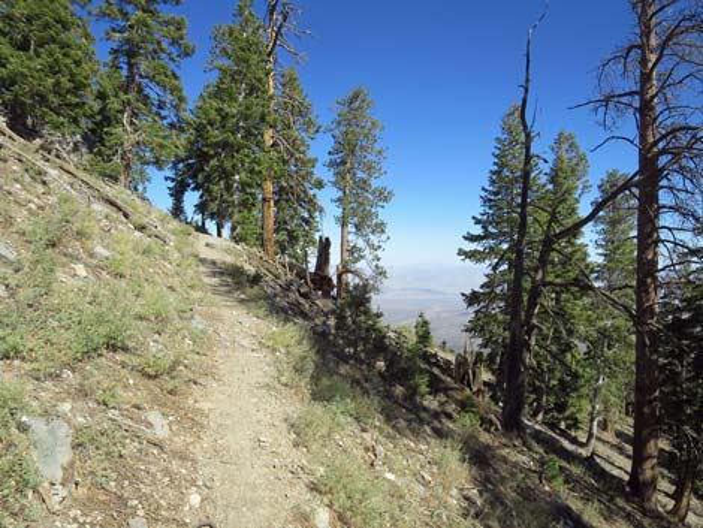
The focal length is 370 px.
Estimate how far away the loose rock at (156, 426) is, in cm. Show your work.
Opposite edges: (151, 410), (165, 438)
Physical size ≈ 36.6 cm
Size in pixels = √((165 − 151)² + (438 − 410)²) = 31 px
Distance = focal length × physical size / size in pixels = 370 × 36.6 / 31 = 436.8 cm
